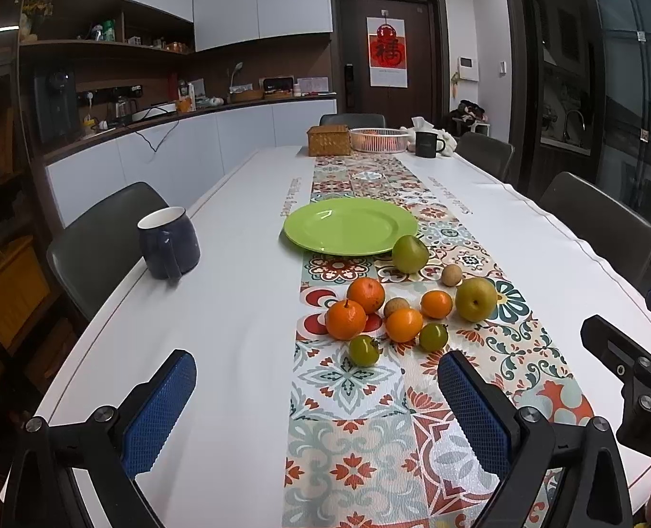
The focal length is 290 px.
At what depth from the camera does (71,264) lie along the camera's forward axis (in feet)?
1.115

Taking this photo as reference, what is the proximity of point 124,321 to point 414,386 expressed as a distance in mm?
350

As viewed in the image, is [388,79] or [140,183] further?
[388,79]

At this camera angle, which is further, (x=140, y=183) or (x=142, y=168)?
(x=142, y=168)

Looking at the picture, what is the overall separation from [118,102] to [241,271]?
5.293 ft

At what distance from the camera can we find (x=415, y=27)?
1.841 meters

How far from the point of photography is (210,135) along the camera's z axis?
5.820ft

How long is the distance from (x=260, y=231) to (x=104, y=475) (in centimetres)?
49.0

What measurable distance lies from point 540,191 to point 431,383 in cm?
228.2

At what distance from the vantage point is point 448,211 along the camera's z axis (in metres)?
0.558

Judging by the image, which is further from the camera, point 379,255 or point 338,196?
point 338,196

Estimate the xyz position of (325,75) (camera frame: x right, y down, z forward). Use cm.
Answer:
(1.4, -148.7, 196.7)

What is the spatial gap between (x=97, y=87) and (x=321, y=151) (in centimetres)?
136.8

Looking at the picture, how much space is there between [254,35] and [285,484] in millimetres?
2291

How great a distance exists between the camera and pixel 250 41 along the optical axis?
160.2cm

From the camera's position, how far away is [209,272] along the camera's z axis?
40.2 centimetres

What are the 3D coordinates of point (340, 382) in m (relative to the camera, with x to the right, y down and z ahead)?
(0.013, 0.103, 0.242)

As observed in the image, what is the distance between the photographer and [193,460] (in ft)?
0.571

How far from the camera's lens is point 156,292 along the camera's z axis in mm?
365

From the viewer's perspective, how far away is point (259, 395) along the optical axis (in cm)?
23.3

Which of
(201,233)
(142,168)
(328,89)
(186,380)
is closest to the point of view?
(186,380)

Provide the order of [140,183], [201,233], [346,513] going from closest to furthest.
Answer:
[346,513] → [201,233] → [140,183]

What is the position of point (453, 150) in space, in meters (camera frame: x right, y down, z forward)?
(0.541, -0.479, 1.095)
